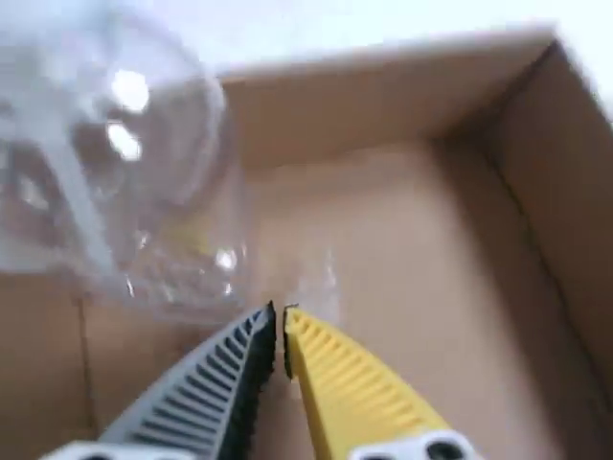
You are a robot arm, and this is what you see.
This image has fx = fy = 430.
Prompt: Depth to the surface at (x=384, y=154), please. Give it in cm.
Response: 17

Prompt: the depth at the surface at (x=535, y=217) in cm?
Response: 16

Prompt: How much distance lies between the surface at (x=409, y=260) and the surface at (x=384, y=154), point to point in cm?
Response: 4

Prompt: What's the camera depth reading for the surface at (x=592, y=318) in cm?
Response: 14

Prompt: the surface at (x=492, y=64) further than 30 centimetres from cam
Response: No

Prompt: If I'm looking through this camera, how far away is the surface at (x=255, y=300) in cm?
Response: 15

